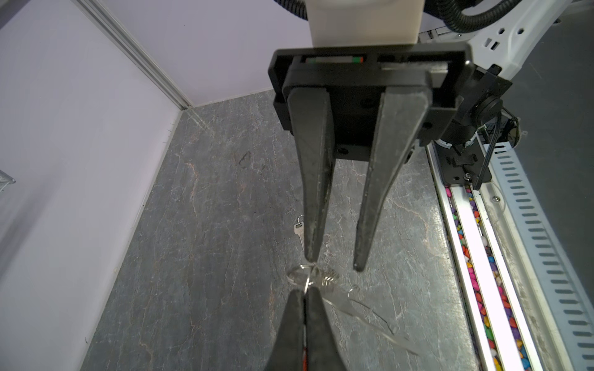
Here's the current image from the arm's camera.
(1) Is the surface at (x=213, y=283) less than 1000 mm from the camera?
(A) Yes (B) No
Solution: (A) Yes
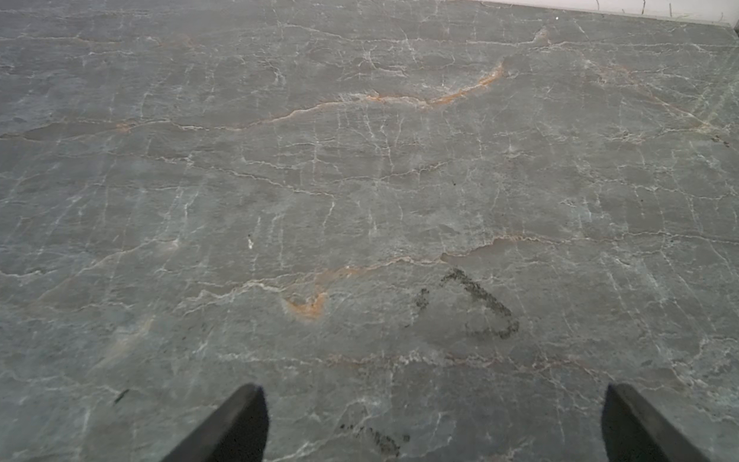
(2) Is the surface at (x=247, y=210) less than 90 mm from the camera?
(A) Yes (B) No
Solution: (B) No
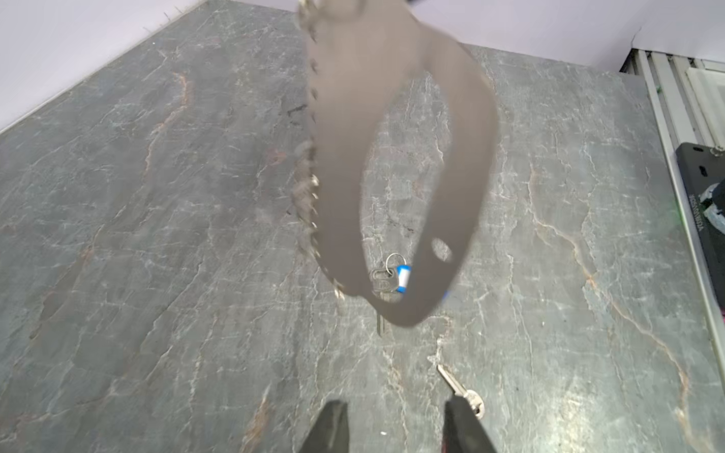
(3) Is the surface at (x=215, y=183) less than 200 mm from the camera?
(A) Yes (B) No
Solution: (B) No
